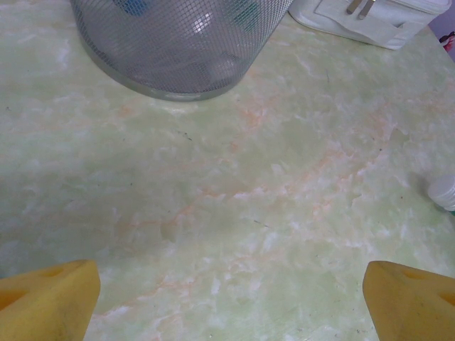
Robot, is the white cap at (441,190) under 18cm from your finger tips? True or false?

false

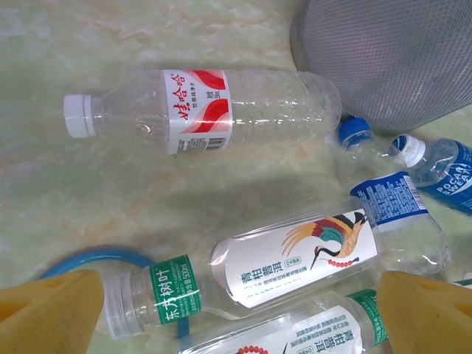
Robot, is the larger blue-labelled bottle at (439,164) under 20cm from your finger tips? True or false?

false

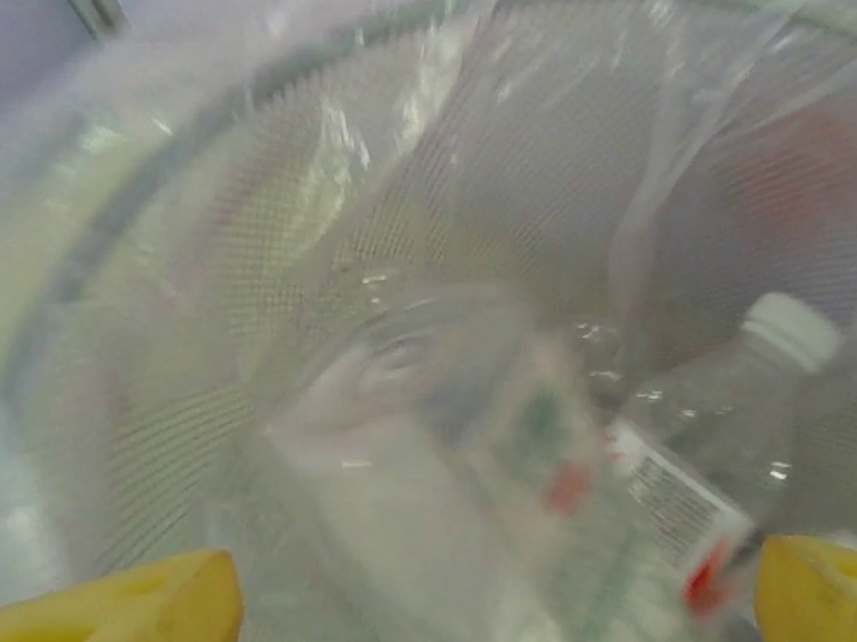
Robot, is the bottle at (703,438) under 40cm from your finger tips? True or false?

true

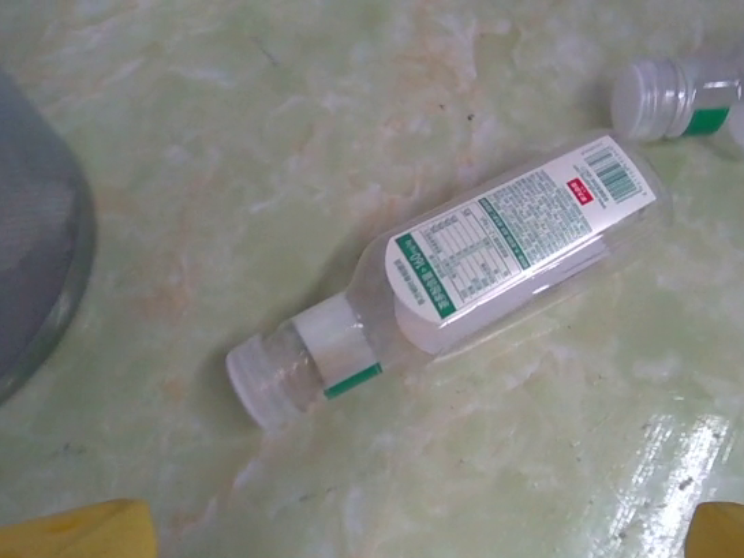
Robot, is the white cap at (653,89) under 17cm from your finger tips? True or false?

false

